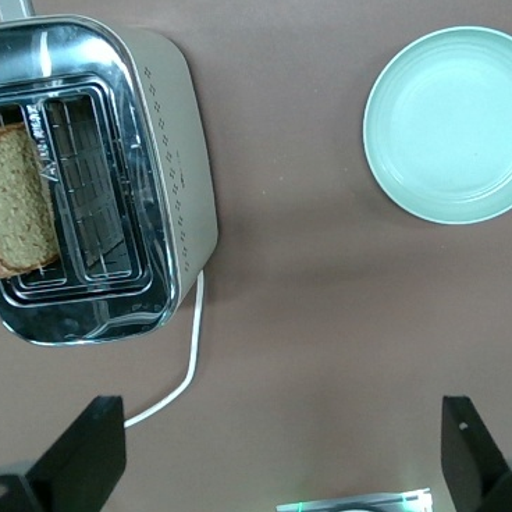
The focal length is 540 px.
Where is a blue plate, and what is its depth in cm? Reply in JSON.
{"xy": [464, 113], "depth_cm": 55.6}
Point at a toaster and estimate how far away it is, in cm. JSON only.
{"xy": [102, 96], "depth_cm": 38.3}
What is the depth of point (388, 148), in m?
0.562
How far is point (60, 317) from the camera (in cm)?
42.1
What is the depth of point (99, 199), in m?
0.419
